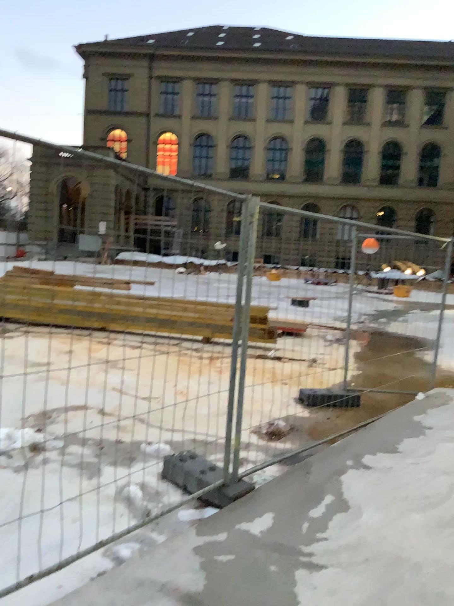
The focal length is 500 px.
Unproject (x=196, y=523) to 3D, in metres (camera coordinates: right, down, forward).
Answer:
(-0.17, 1.29, 2.86)

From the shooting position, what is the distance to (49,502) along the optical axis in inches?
118

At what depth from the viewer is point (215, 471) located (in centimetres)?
320

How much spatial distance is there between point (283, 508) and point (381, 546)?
59 cm

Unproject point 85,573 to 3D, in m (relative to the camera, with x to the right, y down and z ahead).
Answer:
(-0.68, 1.33, 2.42)

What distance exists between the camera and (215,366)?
302cm

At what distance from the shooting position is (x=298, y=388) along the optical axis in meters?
3.81

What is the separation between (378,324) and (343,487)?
5.90 feet

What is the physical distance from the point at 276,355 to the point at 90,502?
1.54m

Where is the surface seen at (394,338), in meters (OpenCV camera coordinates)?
(1.64, 0.41, 4.89)

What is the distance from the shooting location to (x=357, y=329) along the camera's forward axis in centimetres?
438

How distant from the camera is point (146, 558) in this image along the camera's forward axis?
253cm

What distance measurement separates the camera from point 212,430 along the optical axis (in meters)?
3.08

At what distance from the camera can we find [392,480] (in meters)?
3.41

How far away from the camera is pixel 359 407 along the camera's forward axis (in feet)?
15.1

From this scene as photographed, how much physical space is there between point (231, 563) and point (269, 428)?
3.97 feet

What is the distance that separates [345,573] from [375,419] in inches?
91.5
